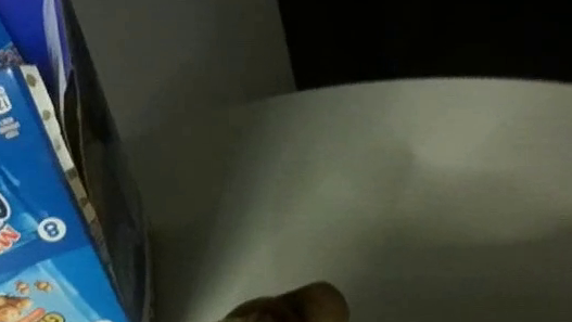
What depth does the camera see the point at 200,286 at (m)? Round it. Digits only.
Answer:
0.56
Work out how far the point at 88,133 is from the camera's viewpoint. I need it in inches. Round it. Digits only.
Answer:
17
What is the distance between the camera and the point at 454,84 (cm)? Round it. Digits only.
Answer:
68
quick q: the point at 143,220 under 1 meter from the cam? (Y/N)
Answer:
Y.
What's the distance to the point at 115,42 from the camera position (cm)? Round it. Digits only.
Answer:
111
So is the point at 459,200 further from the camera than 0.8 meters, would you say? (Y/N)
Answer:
N.
